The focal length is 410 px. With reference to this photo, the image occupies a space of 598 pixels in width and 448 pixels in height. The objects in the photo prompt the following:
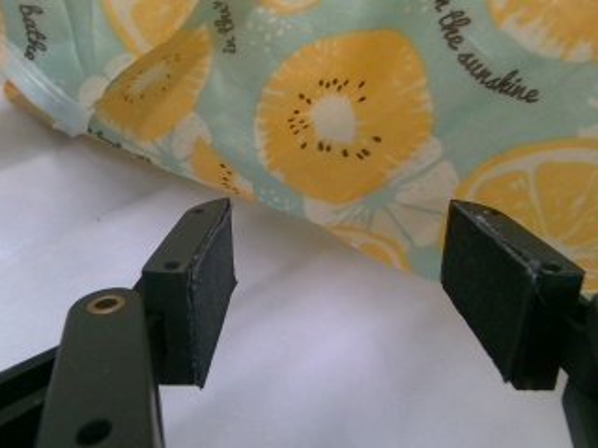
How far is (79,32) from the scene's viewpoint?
0.103 metres

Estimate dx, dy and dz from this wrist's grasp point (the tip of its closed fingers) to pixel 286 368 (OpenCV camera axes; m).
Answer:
(-0.014, 0.049, 0.032)

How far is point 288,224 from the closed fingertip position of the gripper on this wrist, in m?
0.056

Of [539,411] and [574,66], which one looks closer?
[574,66]

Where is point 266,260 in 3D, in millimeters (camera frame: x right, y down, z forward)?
(-13, 14, 158)

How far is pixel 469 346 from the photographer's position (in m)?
0.164

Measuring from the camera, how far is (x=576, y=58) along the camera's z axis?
77mm

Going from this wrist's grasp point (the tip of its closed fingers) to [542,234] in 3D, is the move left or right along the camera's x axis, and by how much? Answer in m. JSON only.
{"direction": "right", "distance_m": 0.045}

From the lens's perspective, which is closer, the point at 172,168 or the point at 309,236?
the point at 172,168

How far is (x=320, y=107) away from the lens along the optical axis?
0.099m

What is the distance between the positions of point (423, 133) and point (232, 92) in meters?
0.051

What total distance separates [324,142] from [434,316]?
10.1 cm

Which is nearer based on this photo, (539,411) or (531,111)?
(531,111)

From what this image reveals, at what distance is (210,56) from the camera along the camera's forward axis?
0.111m

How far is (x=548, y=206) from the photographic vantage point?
87 mm

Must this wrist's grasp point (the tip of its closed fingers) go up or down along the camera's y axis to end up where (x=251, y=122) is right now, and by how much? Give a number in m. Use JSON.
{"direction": "up", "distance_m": 0.029}

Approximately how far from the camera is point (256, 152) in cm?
10.6

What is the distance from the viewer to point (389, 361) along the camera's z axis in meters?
0.153

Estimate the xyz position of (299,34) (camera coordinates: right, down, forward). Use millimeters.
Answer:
(0, -49, 104)

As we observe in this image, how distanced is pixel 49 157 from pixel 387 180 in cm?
13.0

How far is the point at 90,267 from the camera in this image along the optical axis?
141 mm

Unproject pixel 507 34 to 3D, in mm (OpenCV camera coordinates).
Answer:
(41, -37, 79)

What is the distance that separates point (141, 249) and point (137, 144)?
4.2 centimetres

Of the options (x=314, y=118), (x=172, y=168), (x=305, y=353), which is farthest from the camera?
(x=305, y=353)

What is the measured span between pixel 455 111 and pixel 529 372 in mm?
53

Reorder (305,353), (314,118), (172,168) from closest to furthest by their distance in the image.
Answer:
(314,118) → (172,168) → (305,353)
